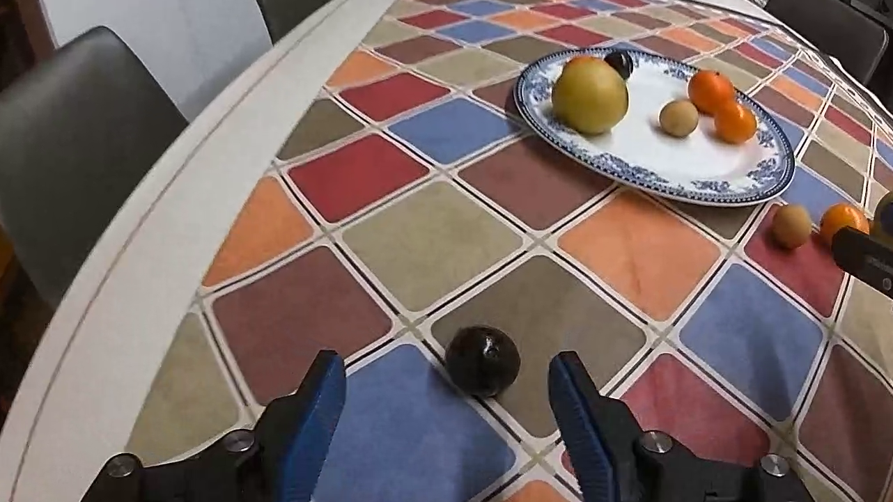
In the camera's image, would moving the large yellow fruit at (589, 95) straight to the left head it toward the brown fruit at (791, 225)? no
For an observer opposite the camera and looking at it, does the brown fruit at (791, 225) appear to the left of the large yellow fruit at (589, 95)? yes
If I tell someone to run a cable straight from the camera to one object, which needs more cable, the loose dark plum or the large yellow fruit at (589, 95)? the large yellow fruit
